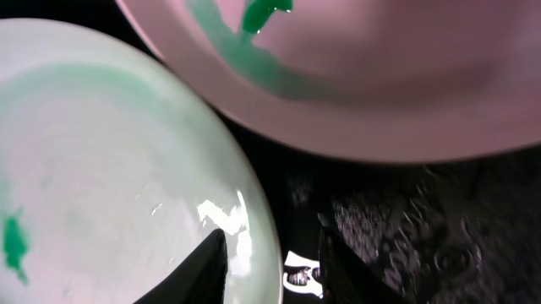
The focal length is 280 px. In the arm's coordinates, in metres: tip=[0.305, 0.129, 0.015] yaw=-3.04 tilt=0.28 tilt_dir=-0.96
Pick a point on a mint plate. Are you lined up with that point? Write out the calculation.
Mint plate: at (118, 160)
Where the gripper would land: (273, 230)
Error right in the picture ≈ -0.072 m
Error up in the picture ≈ 0.024 m
Picture right, in the arm's axes = (cos(yaw), sin(yaw)) = (cos(-3.04), sin(-3.04)) = (-0.995, -0.101)
Picture up, in the arm's axes = (-sin(yaw), cos(yaw)) = (0.101, -0.995)
Move = error right × picture right + error up × picture up = -0.072 × (-0.995, -0.101) + 0.024 × (0.101, -0.995) = (0.074, -0.017) m
New position = tip + move = (0.305, 0.129) + (0.074, -0.017) = (0.379, 0.112) m
Length of the move = √(0.074² + (-0.017)²) = 0.076 m
Lined up (within 0.02 m)? 0.076 ≥ 0.02, so no
